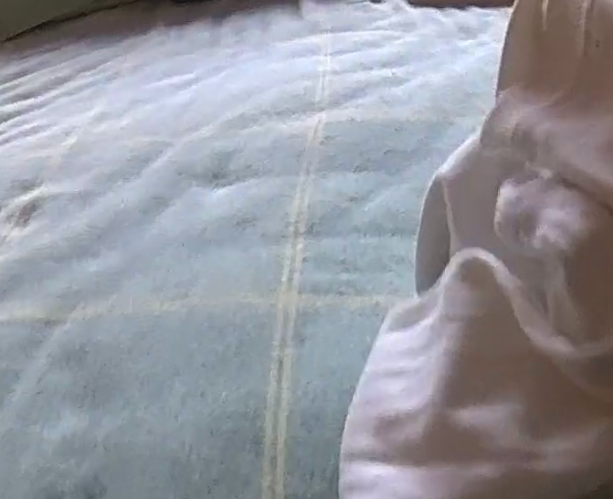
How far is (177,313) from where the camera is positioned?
272 millimetres

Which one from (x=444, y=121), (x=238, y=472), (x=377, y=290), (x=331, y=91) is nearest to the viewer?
(x=238, y=472)

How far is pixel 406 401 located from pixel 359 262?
0.106 meters

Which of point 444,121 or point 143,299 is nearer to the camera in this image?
point 143,299

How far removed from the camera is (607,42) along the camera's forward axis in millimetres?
167

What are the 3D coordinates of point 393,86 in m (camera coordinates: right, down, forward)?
(0.052, -0.104, 0.422)

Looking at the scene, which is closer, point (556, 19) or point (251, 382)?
point (556, 19)

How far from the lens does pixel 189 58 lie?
52.1cm

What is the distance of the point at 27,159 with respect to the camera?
407mm

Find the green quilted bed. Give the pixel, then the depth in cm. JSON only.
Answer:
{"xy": [64, 231], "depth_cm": 33.2}

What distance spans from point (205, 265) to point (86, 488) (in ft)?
0.377

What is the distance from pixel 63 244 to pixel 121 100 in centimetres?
17.3

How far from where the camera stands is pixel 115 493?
206 millimetres

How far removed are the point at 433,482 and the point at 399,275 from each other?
12.0 cm

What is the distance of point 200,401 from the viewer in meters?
0.233

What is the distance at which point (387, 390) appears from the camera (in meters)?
0.194

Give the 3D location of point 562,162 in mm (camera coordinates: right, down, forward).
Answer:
(63, -24, 162)

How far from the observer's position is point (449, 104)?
39.2cm
